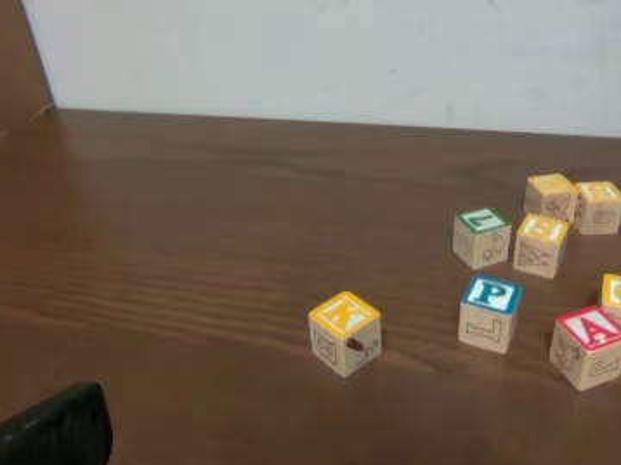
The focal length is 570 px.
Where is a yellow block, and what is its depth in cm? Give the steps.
Location: (344, 313)
Opposite edges: (323, 327), (363, 302)
Apparent size = sqrt((363 - 323)^2 + (327 - 302)^2) = 47 px
True size ≈ 2.7 cm
Depth = focal length * true size / apparent size = 570 * 2.7 / 47 = 32.7 cm
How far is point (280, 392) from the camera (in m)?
0.309
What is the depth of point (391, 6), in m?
0.567
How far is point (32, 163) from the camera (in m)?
0.566
